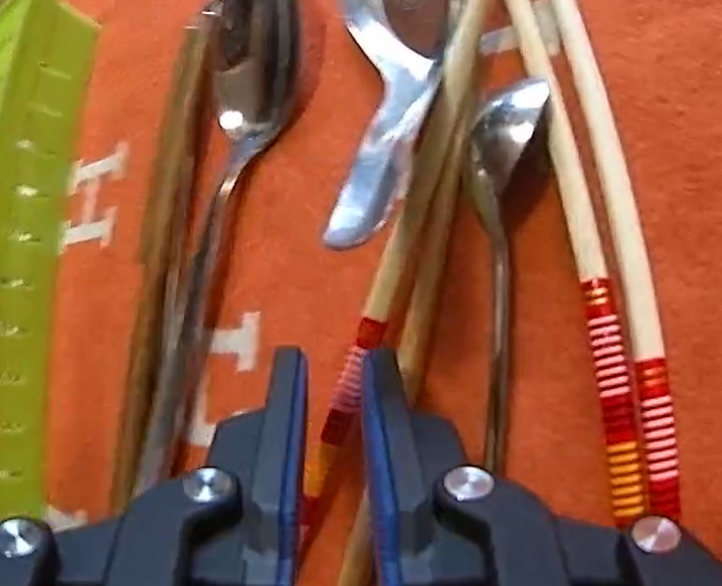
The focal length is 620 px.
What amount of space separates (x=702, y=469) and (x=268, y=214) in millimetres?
132

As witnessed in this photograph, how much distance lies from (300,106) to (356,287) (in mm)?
61

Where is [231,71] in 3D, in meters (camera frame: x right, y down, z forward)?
(-0.039, -0.067, 0.176)

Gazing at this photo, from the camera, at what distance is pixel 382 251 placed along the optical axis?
0.152 meters

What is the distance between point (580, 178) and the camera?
11.9 cm

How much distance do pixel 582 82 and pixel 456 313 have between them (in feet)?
0.190

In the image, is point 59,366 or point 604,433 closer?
point 604,433

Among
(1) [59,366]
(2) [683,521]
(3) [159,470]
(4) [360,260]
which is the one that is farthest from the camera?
(1) [59,366]

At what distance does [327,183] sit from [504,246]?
58 mm

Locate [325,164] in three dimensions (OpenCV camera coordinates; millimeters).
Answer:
(-10, -35, 167)

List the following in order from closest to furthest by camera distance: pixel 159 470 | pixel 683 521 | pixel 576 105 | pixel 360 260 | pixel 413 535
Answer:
pixel 413 535, pixel 683 521, pixel 576 105, pixel 360 260, pixel 159 470

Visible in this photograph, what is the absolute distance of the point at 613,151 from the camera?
0.115 metres

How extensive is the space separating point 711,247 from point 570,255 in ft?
0.099

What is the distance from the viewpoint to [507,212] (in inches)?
5.23

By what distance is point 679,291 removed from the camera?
0.109 metres

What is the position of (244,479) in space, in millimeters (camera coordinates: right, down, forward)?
(-17, 28, 87)

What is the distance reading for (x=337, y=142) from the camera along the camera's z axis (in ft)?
0.542

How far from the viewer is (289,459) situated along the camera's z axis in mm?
91

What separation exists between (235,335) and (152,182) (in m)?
0.068

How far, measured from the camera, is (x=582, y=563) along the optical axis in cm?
7.4

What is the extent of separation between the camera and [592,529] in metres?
0.079

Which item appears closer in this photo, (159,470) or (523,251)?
(523,251)

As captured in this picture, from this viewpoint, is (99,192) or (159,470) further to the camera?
(99,192)
